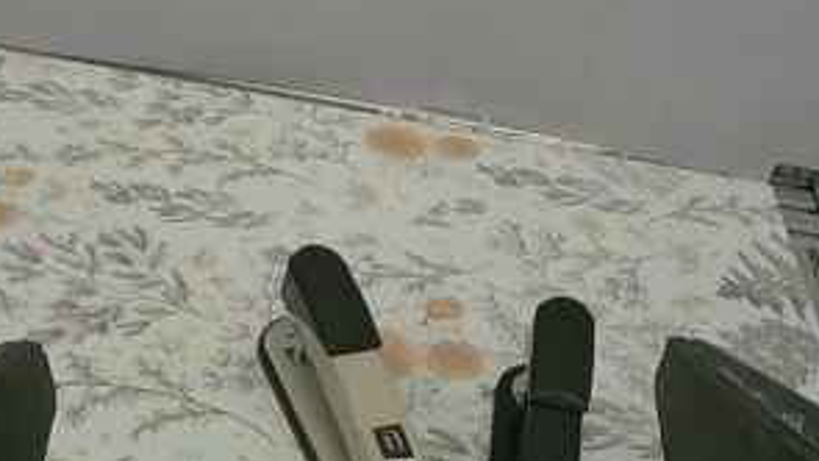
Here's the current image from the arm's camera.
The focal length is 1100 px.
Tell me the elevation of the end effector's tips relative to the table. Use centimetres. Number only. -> 26.1
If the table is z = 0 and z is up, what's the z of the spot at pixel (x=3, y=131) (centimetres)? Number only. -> 0.0
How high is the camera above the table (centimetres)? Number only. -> 36.3
